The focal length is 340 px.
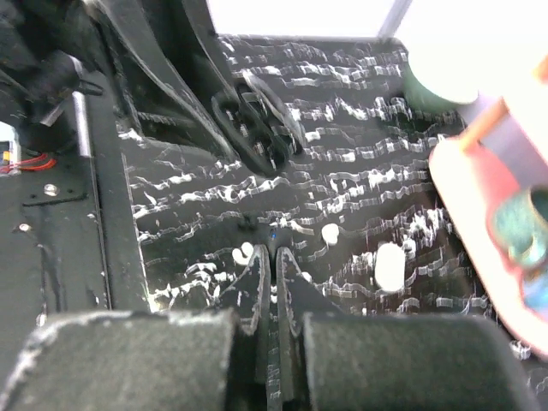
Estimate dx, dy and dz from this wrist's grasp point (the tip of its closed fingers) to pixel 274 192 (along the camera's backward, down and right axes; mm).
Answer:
(-360, -45, -3)

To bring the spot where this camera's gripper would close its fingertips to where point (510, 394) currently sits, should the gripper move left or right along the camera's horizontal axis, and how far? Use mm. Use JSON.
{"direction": "right", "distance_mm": 22}

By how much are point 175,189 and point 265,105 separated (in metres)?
0.29

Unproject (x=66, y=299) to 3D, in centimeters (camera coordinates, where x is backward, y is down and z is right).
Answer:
(-36.4, 9.9, -23.1)

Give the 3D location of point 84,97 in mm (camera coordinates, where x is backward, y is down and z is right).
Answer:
(-517, -174, -301)

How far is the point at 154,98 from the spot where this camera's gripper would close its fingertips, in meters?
0.15

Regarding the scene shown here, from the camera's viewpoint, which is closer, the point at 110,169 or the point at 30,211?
the point at 30,211

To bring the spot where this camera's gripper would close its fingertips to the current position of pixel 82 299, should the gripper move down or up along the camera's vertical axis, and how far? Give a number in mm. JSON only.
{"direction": "down", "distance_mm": 80}

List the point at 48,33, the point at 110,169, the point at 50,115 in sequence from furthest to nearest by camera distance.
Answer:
1. the point at 110,169
2. the point at 50,115
3. the point at 48,33

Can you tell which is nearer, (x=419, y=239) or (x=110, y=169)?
(x=110, y=169)

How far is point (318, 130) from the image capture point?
0.61m

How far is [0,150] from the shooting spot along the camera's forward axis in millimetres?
436

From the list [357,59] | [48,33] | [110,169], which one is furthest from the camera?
[357,59]

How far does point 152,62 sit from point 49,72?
21.6 cm

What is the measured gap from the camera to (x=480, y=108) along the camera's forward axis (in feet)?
2.32

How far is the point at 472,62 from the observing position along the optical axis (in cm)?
70.7

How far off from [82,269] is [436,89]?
66.5 centimetres

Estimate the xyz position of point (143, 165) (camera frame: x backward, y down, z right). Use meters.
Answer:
(-0.477, -0.062, -0.191)

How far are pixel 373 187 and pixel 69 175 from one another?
0.45 metres

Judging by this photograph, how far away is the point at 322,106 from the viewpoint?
2.112 ft

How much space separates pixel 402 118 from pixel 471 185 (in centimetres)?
19.5

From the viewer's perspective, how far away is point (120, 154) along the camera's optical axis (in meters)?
0.48

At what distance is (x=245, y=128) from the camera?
0.743 feet

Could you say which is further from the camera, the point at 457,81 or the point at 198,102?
the point at 457,81

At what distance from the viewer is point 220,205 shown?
1.556 feet

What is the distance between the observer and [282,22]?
0.74 metres

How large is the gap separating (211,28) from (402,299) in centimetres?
40.8
